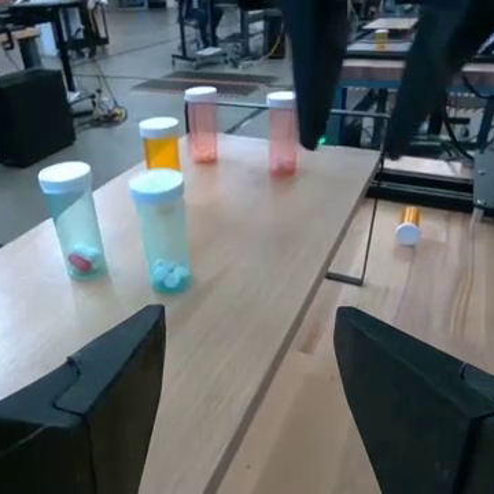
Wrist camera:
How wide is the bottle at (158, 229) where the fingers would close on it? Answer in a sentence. Side to side, the width of the bottle at (158, 229) is about 23 millimetres.
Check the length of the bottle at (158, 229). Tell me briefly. End to end, the bottle at (158, 229) spans about 65 millimetres.
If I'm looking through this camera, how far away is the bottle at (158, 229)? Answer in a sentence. Judging by eye, the bottle at (158, 229) is 222 millimetres from the camera.
